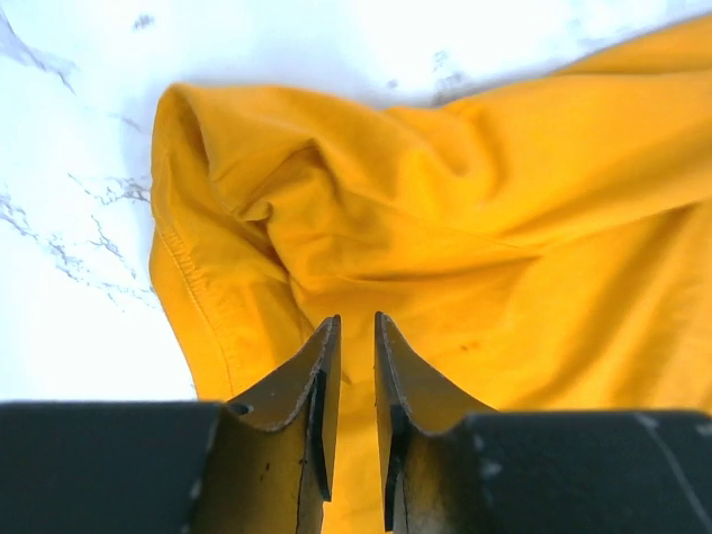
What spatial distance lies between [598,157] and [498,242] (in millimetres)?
81

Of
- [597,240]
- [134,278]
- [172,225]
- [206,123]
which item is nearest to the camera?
[206,123]

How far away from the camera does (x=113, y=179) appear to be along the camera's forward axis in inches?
8.70

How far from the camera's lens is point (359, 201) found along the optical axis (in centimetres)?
20.2

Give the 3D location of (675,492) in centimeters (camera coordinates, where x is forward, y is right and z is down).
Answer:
(3.0, 2.2, 1.6)

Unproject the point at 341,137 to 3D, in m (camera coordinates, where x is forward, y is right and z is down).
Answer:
(0.198, -0.006, -0.058)

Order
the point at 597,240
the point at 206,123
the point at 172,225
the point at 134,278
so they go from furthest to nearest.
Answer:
the point at 597,240 → the point at 134,278 → the point at 172,225 → the point at 206,123

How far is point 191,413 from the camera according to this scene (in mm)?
34

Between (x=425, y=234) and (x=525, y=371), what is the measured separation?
129mm

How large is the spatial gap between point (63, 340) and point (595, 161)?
31.4cm

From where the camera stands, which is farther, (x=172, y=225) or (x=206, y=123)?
(x=172, y=225)

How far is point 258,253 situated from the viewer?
223 mm

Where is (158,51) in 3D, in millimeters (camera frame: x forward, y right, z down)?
(213, -96, -105)

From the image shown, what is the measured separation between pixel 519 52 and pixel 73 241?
0.261 metres

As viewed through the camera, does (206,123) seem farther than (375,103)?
No

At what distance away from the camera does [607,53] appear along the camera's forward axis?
0.833ft

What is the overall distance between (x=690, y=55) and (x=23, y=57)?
0.356m

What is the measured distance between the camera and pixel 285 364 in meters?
0.100

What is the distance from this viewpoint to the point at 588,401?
28.9cm

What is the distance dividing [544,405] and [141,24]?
31.9 centimetres

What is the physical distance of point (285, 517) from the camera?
0.060m

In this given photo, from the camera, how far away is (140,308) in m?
0.237
